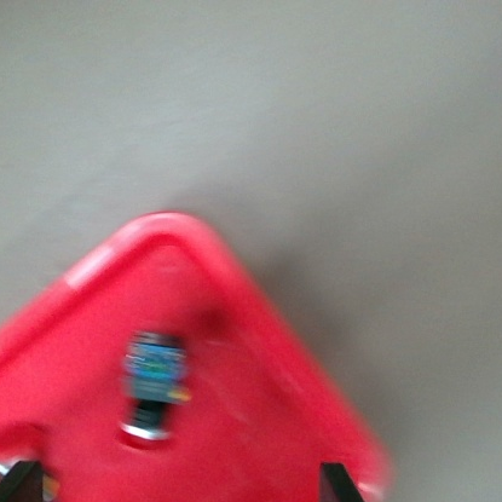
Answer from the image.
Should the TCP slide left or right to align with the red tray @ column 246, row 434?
Going by the photo, right.

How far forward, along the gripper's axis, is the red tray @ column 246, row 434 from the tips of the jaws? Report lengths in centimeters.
18.1 centimeters or so.

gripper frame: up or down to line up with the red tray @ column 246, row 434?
Move the gripper down.

